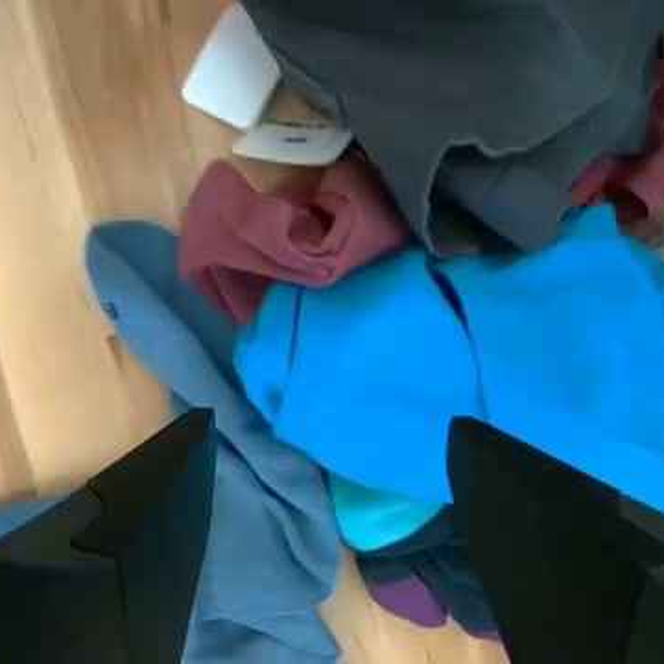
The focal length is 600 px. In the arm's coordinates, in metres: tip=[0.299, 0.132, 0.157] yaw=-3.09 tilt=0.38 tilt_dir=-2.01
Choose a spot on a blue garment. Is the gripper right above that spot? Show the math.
Blue garment: pixel (561, 353)
Spot straight below the gripper: (257, 381)
Gap right in the image ≈ 0.114 m
Gap up in the image ≈ 0.009 m
Image right, in the arm's axes = (cos(yaw), sin(yaw)) = (cos(-3.09), sin(-3.09)) = (-0.999, -0.052)
Image up, in the arm's axes = (-sin(yaw), cos(yaw)) = (0.052, -0.999)
Move = gap right × image right + gap up × image up = 0.114 × (-0.999, -0.052) + 0.009 × (0.052, -0.999) = (-0.113, -0.015) m
New position = tip + move = (0.299, 0.132) + (-0.113, -0.015) = (0.186, 0.117) m
Length of the move = √((-0.113)² + (-0.015)²) = 0.114 m
Lined up (within 0.02 m)? 0.114 ≥ 0.02, so no
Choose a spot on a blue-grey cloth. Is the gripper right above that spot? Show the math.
Blue-grey cloth: pixel (273, 543)
Spot straight below the gripper: (257, 381)
Gap right in the image ≈ 0.014 m
Gap up in the image ≈ -0.074 m
Image right, in the arm's axes = (cos(yaw), sin(yaw)) = (cos(-3.09), sin(-3.09)) = (-0.999, -0.052)
Image up, in the arm's axes = (-sin(yaw), cos(yaw)) = (0.052, -0.999)
Move = gap right × image right + gap up × image up = 0.014 × (-0.999, -0.052) + (-0.074) × (0.052, -0.999) = (-0.018, 0.073) m
New position = tip + move = (0.299, 0.132) + (-0.018, 0.073) = (0.281, 0.205) m
Length of the move = √((-0.018)² + 0.073²) = 0.075 m
Lined up (within 0.02 m)? 0.075 ≥ 0.02, so no
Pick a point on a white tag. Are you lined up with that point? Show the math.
White tag: pixel (233, 76)
Spot straight below the gripper: (257, 381)
Gap right in the image ≈ -0.002 m
Gap up in the image ≈ 0.128 m
Image right, in the arm's axes = (cos(yaw), sin(yaw)) = (cos(-3.09), sin(-3.09)) = (-0.999, -0.052)
Image up, in the arm's axes = (-sin(yaw), cos(yaw)) = (0.052, -0.999)
Move = gap right × image right + gap up × image up = -0.002 × (-0.999, -0.052) + 0.128 × (0.052, -0.999) = (0.009, -0.128) m
New position = tip + move = (0.299, 0.132) + (0.009, -0.128) = (0.308, 0.004) m
Length of the move = √(0.009² + (-0.128)²) = 0.128 m
Lined up (within 0.02 m)? 0.128 ≥ 0.02, so no
